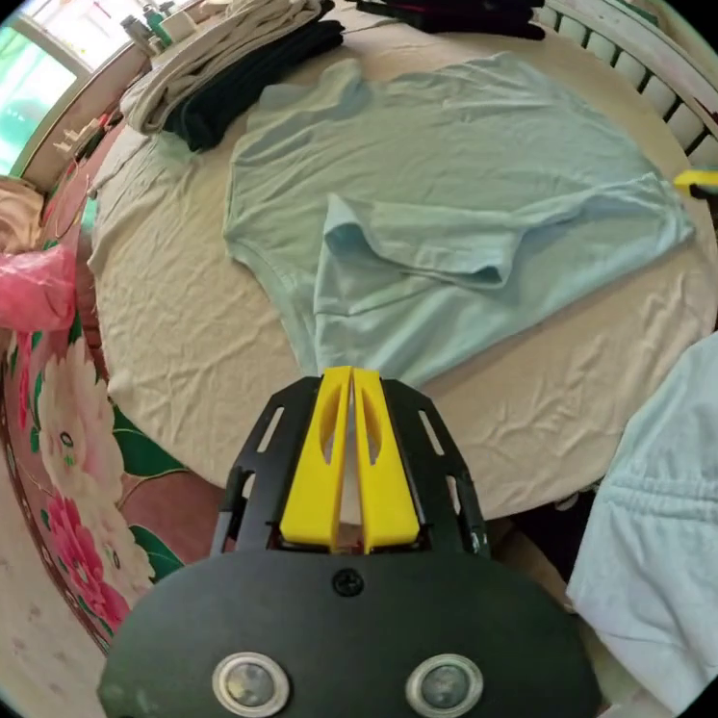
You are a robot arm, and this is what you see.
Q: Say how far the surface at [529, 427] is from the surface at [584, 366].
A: My estimate is 7.8 cm.
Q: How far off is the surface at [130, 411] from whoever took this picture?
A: It's about 25.9 cm away.
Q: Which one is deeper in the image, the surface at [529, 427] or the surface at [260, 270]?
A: It would be the surface at [260, 270].
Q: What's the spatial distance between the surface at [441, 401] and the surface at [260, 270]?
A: Straight line: 20.2 cm.
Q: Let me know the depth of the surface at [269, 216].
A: Looks like 24.6 cm.
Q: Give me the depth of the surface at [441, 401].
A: 21.1 cm, roughly.
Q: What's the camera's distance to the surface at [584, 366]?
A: Roughly 19.4 cm from the viewpoint.
